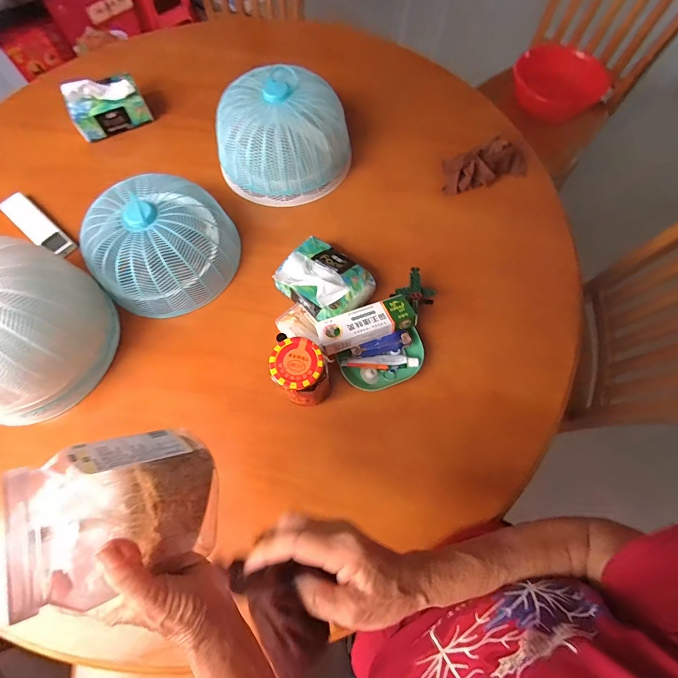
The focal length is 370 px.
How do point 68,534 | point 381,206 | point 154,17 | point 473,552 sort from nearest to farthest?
point 68,534
point 473,552
point 381,206
point 154,17

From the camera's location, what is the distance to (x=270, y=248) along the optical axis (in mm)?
653

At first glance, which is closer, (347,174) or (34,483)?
(34,483)

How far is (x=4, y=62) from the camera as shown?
1689mm

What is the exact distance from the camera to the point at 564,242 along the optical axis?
24.23 inches

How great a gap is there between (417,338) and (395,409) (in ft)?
0.365

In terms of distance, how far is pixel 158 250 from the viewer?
524 mm

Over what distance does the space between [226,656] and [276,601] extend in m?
0.093

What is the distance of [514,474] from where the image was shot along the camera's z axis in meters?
0.551

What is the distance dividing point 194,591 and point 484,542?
0.242 metres

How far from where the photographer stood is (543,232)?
0.626 meters

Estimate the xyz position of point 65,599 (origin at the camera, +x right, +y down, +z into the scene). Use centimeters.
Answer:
(-18.4, 17.5, 24.6)

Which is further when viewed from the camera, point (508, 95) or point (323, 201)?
point (508, 95)

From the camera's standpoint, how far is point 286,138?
23.10 inches

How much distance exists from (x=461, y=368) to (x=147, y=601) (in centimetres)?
47.4

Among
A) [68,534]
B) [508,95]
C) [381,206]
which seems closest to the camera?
[68,534]

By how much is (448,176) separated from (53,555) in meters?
0.708

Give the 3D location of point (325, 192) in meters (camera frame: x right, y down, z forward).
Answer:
(-0.024, -0.268, 0.672)

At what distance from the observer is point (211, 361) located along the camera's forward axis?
0.568 metres

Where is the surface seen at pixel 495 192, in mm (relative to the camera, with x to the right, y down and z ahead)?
(281, -264, 658)

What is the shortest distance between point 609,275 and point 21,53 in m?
2.626

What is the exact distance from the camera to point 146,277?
52.9cm

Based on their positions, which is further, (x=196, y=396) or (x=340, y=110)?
(x=340, y=110)
